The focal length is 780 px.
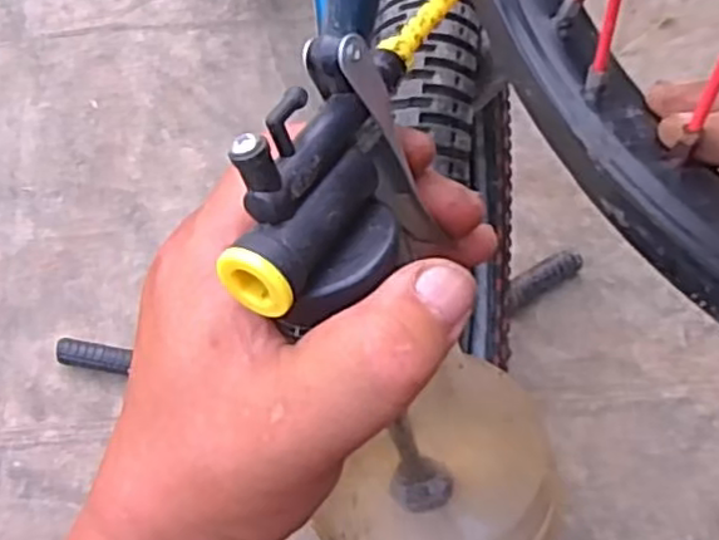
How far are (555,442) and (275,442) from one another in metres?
0.71

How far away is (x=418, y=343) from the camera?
0.613 feet

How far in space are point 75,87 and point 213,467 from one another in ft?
2.75

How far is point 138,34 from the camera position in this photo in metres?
0.96

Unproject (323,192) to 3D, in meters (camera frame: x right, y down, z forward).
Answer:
(-0.010, -0.020, 0.196)

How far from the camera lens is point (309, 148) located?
0.638ft

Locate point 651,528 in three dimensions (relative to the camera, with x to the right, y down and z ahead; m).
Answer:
(0.256, 0.235, 0.832)

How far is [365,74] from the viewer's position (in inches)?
8.03

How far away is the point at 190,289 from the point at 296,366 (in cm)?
3.8

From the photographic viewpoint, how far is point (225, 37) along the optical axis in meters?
0.97

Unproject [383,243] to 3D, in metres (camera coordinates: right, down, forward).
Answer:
(0.004, -0.007, 0.201)

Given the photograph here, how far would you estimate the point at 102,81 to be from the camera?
924 mm

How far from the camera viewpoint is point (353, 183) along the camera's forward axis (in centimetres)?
20.7

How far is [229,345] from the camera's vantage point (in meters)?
0.20

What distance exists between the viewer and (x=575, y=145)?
0.815ft
